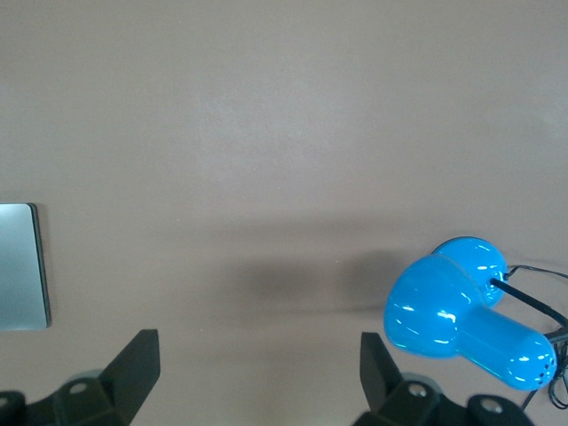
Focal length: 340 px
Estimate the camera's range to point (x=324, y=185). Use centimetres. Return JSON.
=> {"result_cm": 54.8}
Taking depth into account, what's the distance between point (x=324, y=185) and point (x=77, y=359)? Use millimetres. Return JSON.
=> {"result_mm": 514}
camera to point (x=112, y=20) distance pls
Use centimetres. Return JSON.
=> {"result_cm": 51.1}
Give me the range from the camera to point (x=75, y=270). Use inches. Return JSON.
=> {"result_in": 22.2}
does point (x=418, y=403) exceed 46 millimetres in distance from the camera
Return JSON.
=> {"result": true}
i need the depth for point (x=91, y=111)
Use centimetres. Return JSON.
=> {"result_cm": 52.9}
